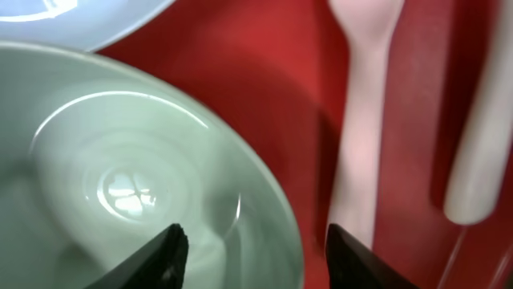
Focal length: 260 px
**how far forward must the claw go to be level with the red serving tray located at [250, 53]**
2.6 cm.

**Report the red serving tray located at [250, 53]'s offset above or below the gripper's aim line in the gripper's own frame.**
6.1 cm up.

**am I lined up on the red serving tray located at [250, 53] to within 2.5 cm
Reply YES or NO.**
NO.

